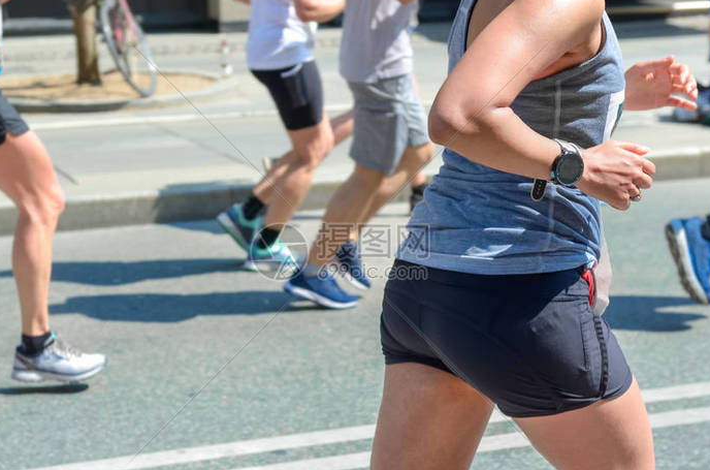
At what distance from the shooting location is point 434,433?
2.37 meters

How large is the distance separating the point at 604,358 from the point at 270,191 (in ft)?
13.2

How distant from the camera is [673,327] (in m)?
5.37

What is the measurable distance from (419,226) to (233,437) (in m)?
1.92

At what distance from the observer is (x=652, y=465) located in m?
2.40

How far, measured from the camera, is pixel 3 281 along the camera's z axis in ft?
20.5

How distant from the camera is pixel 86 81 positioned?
41.7 ft

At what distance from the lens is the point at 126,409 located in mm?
4424

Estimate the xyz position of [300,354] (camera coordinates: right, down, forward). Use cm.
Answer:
(-21, 47, 503)

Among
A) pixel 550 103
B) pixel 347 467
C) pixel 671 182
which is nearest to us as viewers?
pixel 550 103

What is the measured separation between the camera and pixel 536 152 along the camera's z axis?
217cm

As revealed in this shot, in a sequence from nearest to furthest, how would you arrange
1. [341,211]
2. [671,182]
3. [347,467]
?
[347,467]
[341,211]
[671,182]

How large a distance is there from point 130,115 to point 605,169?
9.36 m

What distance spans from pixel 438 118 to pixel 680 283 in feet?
13.0

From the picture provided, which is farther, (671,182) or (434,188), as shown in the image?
(671,182)

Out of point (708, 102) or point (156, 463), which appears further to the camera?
point (708, 102)

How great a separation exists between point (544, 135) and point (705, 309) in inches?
141

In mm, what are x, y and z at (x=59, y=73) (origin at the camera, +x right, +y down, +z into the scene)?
(-3212, -1749, 13855)

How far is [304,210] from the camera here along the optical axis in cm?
783

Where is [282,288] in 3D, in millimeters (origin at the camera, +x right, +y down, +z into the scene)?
(-348, 257, 6103)

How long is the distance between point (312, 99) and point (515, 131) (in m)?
3.80

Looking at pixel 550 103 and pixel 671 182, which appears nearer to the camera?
pixel 550 103

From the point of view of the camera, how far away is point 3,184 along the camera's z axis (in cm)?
446
